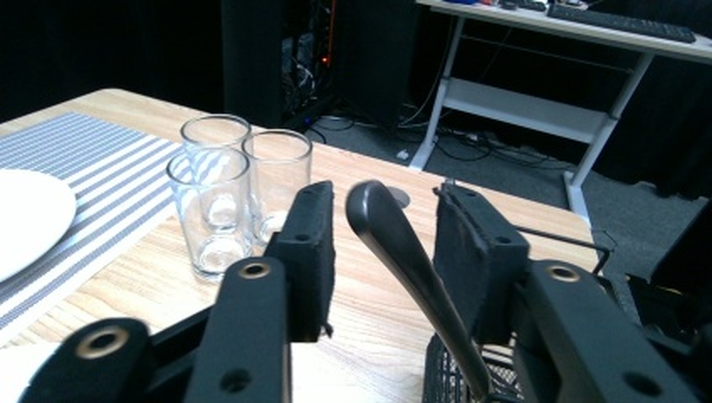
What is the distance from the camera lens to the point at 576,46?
1556 mm

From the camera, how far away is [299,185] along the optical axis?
332 millimetres

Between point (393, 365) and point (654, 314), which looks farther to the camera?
point (654, 314)

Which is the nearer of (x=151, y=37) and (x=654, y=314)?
(x=654, y=314)

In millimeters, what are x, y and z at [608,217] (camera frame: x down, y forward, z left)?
(71, 1608, -1127)

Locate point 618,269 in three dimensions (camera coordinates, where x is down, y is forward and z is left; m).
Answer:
(0.252, 1.343, -0.979)

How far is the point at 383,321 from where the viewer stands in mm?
318

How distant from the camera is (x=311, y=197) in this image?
9.4 centimetres

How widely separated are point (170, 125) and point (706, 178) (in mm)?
2262

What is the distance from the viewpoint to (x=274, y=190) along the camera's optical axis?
0.32 m

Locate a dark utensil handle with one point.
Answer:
(395,252)

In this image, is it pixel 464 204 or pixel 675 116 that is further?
pixel 675 116

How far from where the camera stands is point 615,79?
156.8 cm

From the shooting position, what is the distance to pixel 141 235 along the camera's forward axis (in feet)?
1.21

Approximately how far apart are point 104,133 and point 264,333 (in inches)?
23.31

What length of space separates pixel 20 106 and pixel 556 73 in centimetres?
209.4

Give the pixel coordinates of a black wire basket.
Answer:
(445, 378)

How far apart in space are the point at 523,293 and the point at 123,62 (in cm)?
172.2

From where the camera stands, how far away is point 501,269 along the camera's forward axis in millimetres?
75
